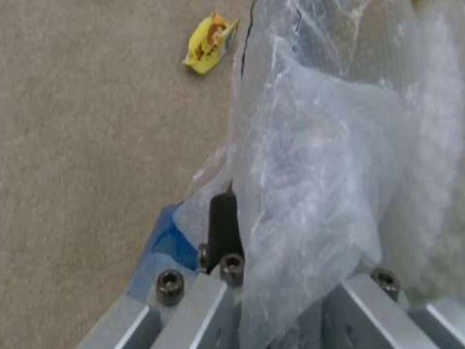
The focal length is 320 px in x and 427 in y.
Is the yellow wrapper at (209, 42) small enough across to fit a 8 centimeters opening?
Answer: Yes
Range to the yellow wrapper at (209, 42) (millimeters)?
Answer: 470 millimeters
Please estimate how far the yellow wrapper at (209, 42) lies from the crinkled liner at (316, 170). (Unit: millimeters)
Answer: 410 millimeters
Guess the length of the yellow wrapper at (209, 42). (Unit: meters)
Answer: 0.089 meters
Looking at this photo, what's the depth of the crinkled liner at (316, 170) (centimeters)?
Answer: 9.6 centimeters
